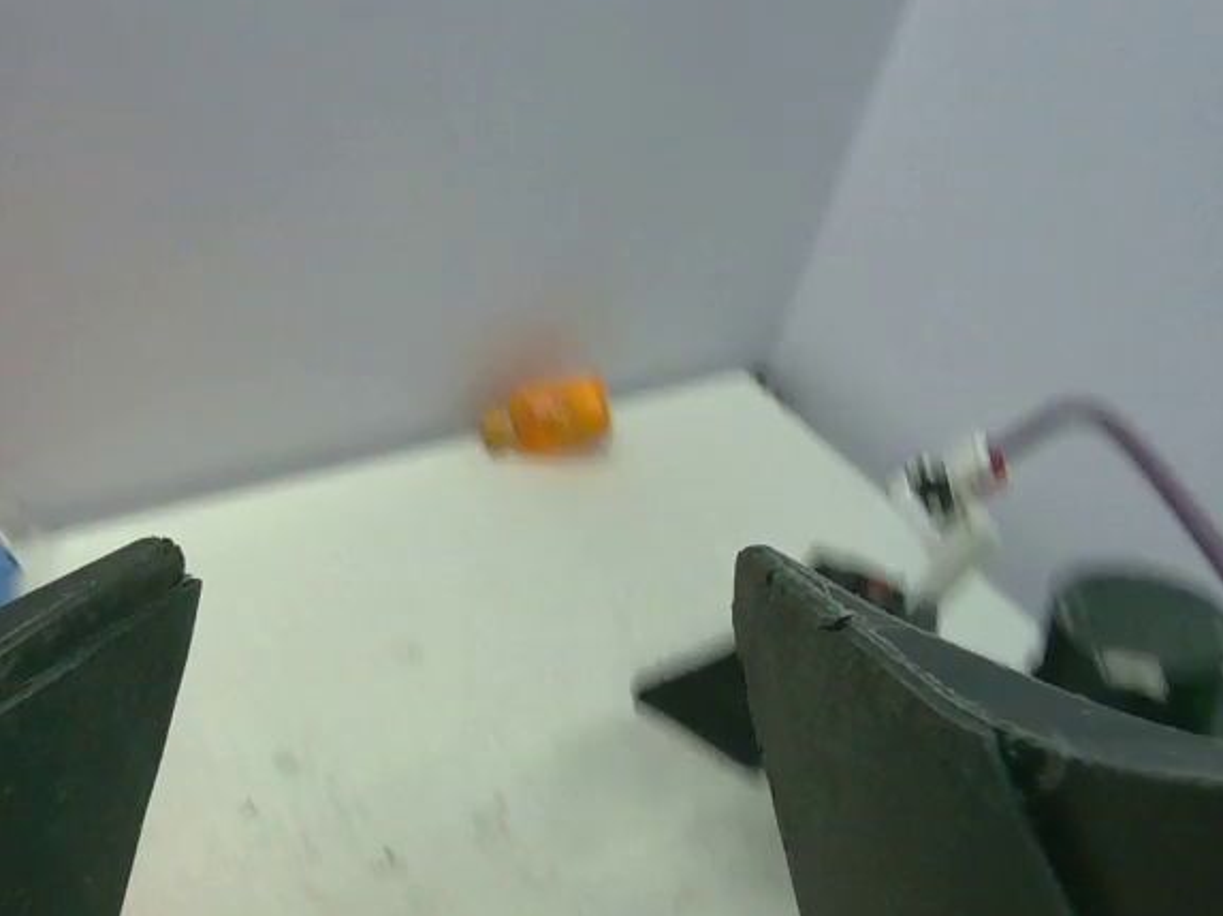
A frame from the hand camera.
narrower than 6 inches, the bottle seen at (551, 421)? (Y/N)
Y
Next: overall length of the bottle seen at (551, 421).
Approx. 5 inches
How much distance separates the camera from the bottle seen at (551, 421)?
Approx. 34 inches
